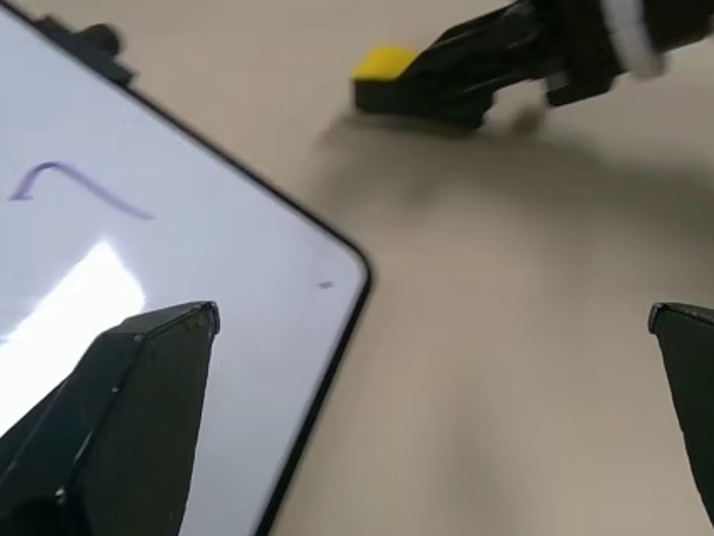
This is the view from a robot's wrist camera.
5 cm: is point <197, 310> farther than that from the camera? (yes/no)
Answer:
yes
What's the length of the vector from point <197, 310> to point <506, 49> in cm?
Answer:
21.5 cm
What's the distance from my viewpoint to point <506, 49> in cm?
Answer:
26.7 cm
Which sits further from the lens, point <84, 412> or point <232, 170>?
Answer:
point <232, 170>
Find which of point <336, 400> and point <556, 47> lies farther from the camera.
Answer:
point <556, 47>
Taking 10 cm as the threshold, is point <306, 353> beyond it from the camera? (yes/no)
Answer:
yes
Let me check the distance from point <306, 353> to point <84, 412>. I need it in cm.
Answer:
13.8 cm
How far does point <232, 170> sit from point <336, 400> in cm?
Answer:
8.3 cm
